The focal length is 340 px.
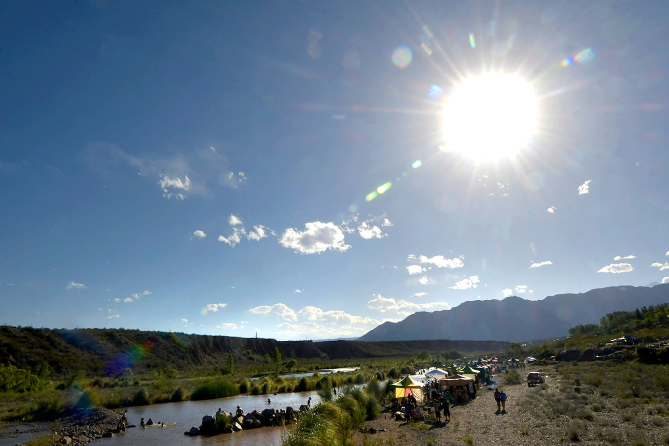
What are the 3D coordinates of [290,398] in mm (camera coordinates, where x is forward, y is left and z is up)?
(38562, 4899, -19624)

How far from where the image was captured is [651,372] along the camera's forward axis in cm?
2931

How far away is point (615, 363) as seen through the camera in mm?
40844

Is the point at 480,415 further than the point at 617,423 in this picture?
Yes

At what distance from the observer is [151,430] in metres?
24.2

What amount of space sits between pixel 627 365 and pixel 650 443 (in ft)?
103

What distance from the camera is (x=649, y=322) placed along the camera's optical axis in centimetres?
6850

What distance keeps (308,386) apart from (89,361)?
175ft

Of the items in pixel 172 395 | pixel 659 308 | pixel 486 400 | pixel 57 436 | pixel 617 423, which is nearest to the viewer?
pixel 617 423

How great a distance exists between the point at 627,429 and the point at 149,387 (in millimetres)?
47336

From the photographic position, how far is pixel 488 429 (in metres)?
17.4

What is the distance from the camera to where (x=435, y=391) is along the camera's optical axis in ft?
99.6

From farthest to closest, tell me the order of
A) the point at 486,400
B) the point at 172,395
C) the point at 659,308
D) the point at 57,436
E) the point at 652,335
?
the point at 659,308, the point at 652,335, the point at 172,395, the point at 486,400, the point at 57,436

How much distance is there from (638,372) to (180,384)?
5305cm

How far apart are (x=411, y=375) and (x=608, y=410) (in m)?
38.6

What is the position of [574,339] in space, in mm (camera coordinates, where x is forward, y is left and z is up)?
(78250, -54524, -26409)

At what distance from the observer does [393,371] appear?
55.7 meters

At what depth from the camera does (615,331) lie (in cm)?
7600

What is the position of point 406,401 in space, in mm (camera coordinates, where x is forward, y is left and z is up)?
(26516, -5521, -13693)

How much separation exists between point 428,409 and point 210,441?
47.8 ft

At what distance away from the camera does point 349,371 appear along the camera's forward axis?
76.1 meters

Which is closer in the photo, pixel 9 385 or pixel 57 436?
pixel 57 436

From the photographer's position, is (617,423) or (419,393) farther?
(419,393)
